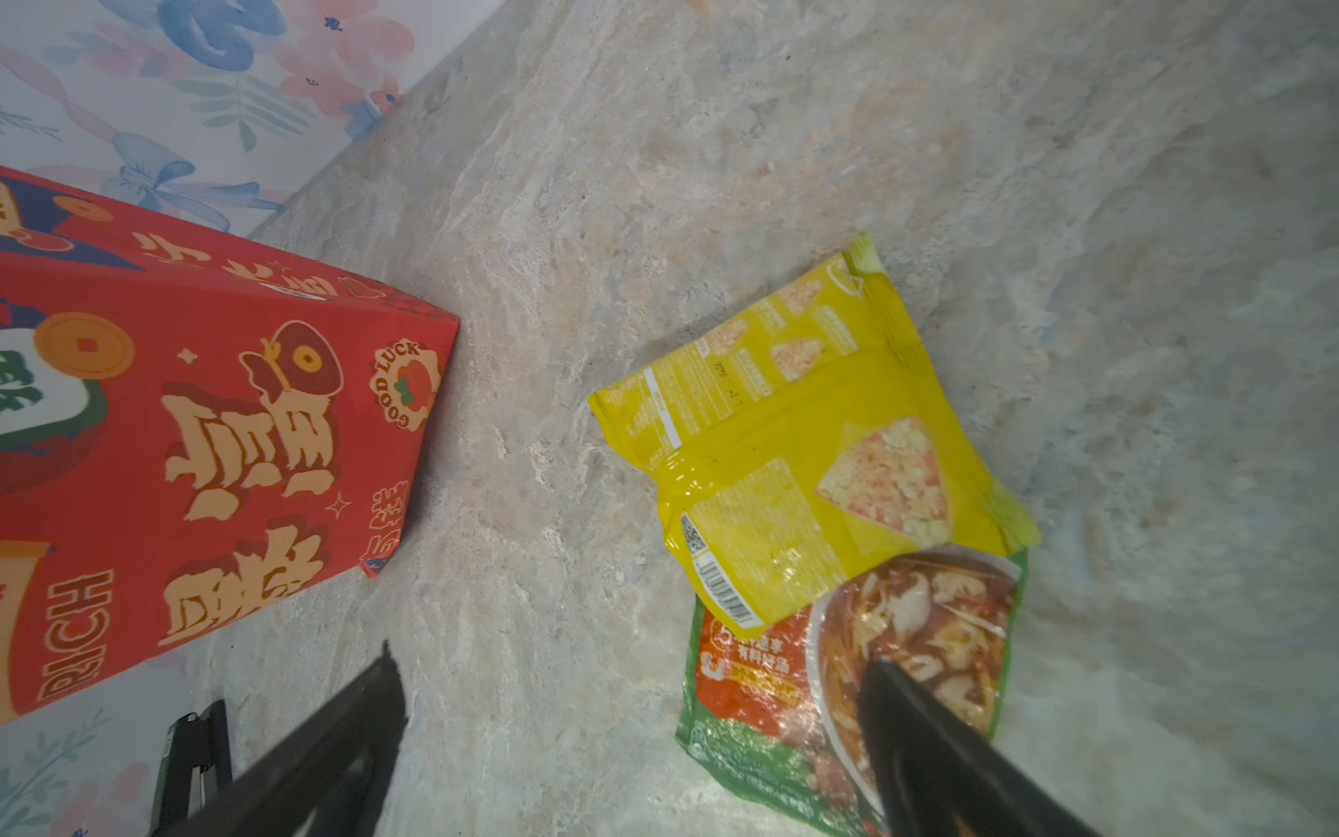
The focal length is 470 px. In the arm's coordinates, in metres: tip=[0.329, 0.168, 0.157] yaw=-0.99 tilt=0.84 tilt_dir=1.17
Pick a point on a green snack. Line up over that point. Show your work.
Green snack: pixel (754, 696)
Spot straight below the gripper: (757, 614)
Error right in the image ≈ -0.014 m
Error up in the image ≈ -0.038 m
Image right, in the arm's axes = (cos(yaw), sin(yaw)) = (cos(-0.99), sin(-0.99)) = (0.549, -0.836)
Image up, in the arm's axes = (-sin(yaw), cos(yaw)) = (0.836, 0.549)
Move = error right * image right + error up * image up = -0.014 * (0.549, -0.836) + (-0.038) * (0.836, 0.549) = (-0.039, -0.009) m
Target = tip + move = (0.329, 0.168) + (-0.039, -0.009) = (0.290, 0.159) m
Distance to move = sqrt((-0.039)^2 + (-0.009)^2) = 0.040 m
Lined up to begin with (within 0.02 m)? 0.040 >= 0.02, so no
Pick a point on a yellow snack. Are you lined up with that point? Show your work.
Yellow snack: pixel (798, 448)
Spot straight below the gripper: (757, 614)
Error right in the image ≈ 0.020 m
Error up in the image ≈ 0.054 m
Image right, in the arm's axes = (cos(yaw), sin(yaw)) = (cos(-0.99), sin(-0.99)) = (0.549, -0.836)
Image up, in the arm's axes = (-sin(yaw), cos(yaw)) = (0.836, 0.549)
Move = error right * image right + error up * image up = 0.020 * (0.549, -0.836) + 0.054 * (0.836, 0.549) = (0.056, 0.013) m
Target = tip + move = (0.329, 0.168) + (0.056, 0.013) = (0.385, 0.181) m
Distance to move = sqrt(0.056^2 + 0.013^2) = 0.057 m
Lined up (within 0.02 m)? 0.057 >= 0.02, so no
